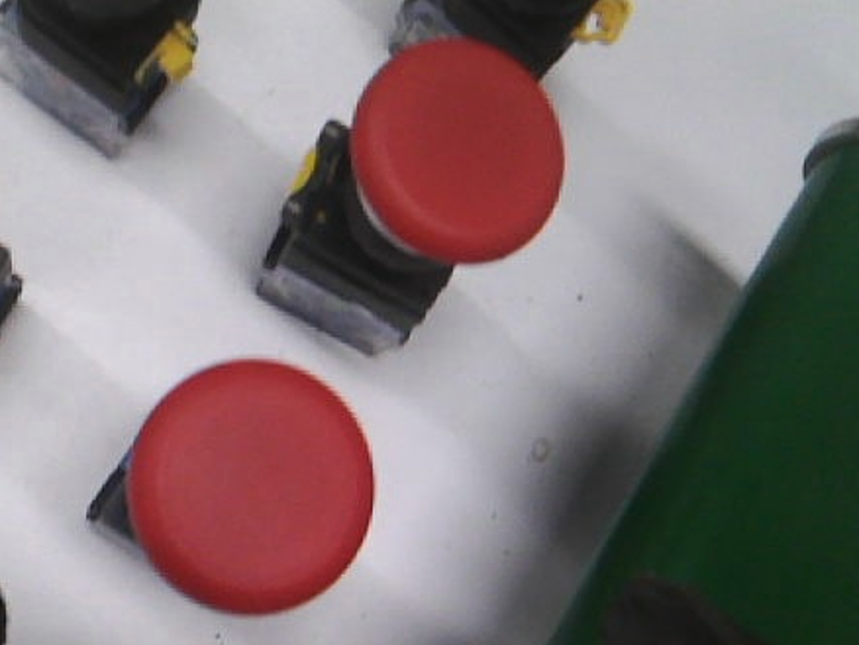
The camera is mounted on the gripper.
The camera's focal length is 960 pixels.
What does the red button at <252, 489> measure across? The width across the red button at <252, 489> works out to 3.7 cm.
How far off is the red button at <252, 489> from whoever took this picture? Relative to the camera, the red button at <252, 489> sits at a depth of 14.4 cm.
